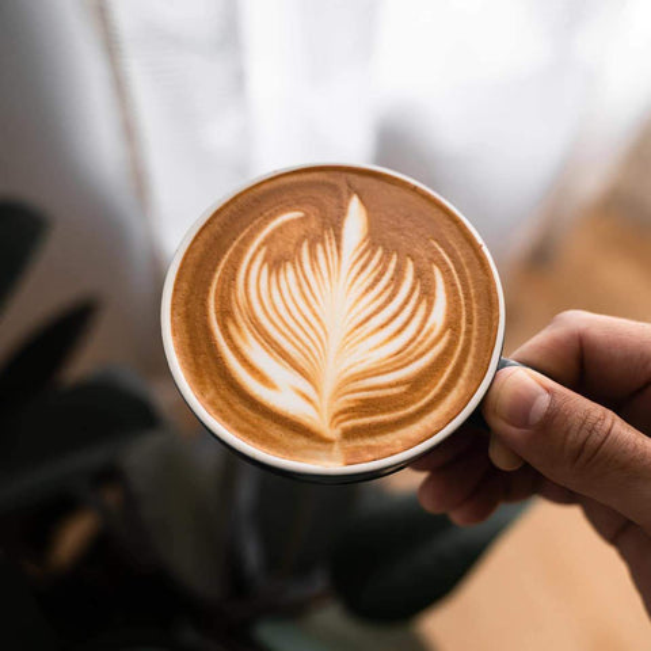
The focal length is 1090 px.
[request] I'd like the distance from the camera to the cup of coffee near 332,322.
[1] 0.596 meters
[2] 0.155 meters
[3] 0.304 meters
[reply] 3
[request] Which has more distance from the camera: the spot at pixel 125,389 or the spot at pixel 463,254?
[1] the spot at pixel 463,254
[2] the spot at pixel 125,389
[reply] 2
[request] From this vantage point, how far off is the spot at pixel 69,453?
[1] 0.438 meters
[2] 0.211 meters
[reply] 1
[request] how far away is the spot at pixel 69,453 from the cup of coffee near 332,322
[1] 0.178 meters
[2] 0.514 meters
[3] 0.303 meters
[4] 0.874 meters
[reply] 1
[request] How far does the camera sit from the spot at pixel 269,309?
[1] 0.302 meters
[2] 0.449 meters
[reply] 1
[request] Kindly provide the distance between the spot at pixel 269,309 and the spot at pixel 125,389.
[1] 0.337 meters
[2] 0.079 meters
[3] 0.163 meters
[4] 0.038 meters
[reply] 3
